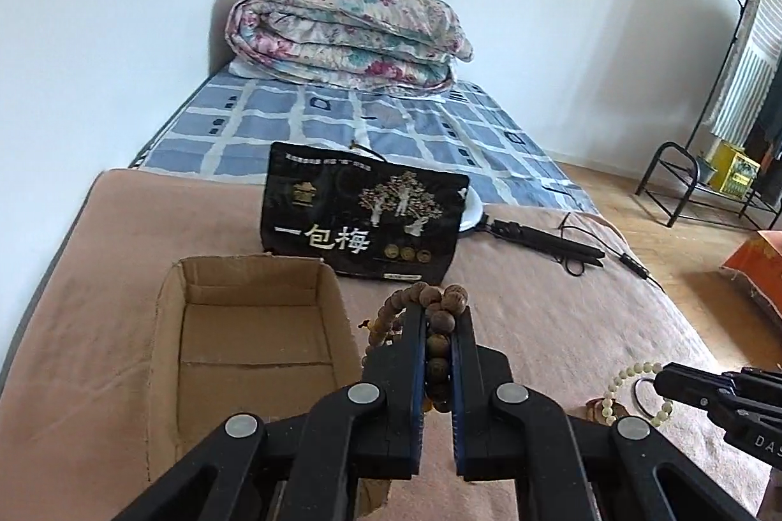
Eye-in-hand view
Question: For a person standing where the camera is and facing the same way, which hand, right or left, is farther from the cardboard box at (250, 333)?
Answer: Right.

Question: Cropping away the half of the image without the part of the cardboard box at (250, 333), which half would be kept, left or right?
Answer: Left.

